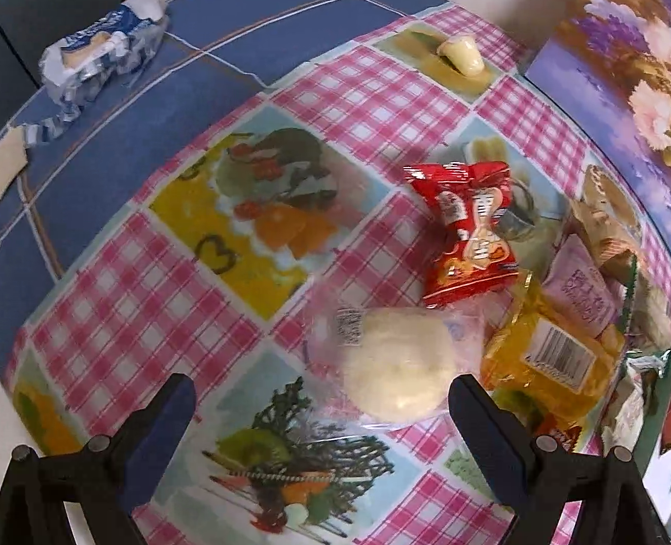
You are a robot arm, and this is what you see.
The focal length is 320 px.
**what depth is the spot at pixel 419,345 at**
The camera is 0.131 m from the spot at pixel 419,345.

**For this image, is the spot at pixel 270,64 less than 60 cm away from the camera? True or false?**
True

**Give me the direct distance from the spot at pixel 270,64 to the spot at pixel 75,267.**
Roughly 0.225 m in a straight line.

